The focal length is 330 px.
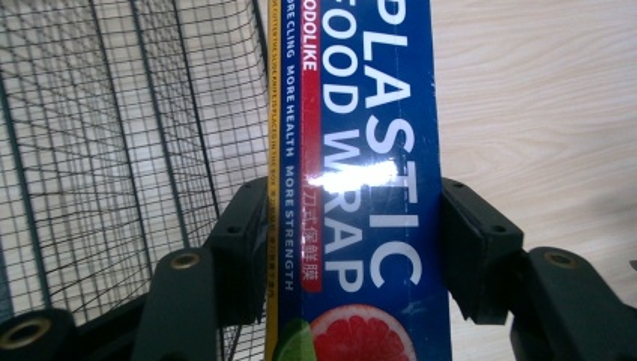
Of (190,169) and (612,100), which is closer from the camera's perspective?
(190,169)

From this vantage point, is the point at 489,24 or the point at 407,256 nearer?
the point at 407,256

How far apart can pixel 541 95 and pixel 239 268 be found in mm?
443

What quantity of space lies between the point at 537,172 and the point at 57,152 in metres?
0.517

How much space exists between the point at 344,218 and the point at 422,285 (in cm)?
2.5

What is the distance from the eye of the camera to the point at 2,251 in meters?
0.300

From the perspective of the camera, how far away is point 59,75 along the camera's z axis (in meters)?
0.312

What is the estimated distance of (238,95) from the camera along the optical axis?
1.100 ft

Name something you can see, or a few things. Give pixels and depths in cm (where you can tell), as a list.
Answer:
- blue box [361,181]: 8.1 cm
- basket mesh [128,136]

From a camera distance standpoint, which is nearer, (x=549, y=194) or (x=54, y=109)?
(x=54, y=109)

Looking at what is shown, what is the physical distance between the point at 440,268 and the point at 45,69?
1.289 feet

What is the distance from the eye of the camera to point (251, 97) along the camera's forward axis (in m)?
0.337

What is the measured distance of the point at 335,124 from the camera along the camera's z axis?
82mm

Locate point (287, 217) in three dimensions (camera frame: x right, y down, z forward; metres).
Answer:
(-0.007, 0.009, 0.078)

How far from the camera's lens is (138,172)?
0.322 m

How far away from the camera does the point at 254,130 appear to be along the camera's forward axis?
33.7 centimetres

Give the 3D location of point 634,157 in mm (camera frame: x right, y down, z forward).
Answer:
(395, -30, 406)

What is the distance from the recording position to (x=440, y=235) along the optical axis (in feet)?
0.273
